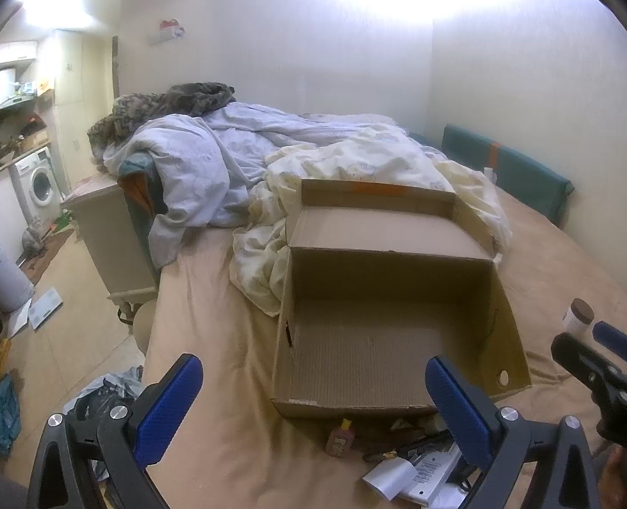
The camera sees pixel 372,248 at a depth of 32.0 cm.
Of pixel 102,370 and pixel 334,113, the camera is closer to pixel 102,370.
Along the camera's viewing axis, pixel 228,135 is 79.4 cm out.
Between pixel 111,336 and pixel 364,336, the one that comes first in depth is pixel 364,336.
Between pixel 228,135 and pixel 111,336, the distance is 92.3 cm.
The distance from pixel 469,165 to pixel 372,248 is 137.0 cm.
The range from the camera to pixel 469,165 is 128.8 cm.
